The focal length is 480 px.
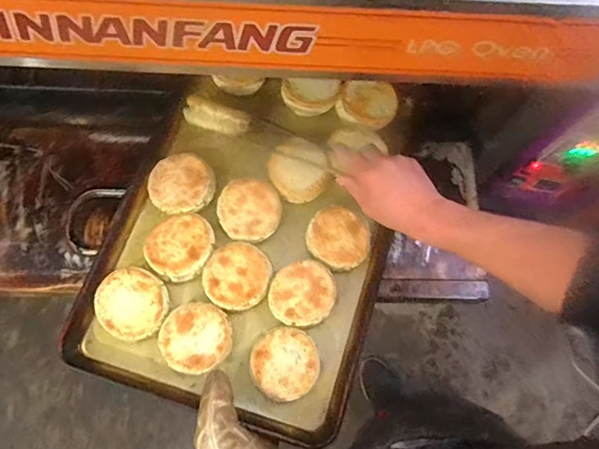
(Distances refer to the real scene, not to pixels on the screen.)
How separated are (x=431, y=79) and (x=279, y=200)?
312 mm

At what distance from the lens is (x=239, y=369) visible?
70.3 cm

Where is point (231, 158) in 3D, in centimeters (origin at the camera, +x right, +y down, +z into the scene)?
(-11.4, -11.0, 79.7)

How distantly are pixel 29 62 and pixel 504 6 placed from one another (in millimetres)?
476

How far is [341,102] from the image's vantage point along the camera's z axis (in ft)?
2.60

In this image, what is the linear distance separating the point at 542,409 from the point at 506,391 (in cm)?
13.8

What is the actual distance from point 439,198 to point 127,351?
49.1 centimetres

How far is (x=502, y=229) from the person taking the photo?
1.759ft

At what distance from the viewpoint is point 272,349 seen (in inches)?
26.51

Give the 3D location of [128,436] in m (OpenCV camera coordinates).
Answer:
(-0.537, 0.666, 1.501)

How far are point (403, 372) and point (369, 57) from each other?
126.1cm

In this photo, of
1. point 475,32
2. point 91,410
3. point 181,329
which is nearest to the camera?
point 475,32

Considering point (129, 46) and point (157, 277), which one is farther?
point (157, 277)

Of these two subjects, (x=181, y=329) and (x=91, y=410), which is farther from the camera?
(x=91, y=410)

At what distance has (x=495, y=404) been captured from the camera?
153.3 cm

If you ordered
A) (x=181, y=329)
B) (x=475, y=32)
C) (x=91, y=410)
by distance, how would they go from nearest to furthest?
(x=475, y=32)
(x=181, y=329)
(x=91, y=410)

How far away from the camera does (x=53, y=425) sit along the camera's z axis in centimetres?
149.0

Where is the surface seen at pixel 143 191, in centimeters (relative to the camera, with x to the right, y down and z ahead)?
(-24.1, -5.1, 74.2)

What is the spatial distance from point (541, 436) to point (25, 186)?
162.6cm

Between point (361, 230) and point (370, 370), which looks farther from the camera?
point (370, 370)

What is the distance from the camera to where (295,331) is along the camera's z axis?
68.3 cm

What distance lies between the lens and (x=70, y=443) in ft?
4.88

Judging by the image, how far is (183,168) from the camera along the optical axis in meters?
0.74
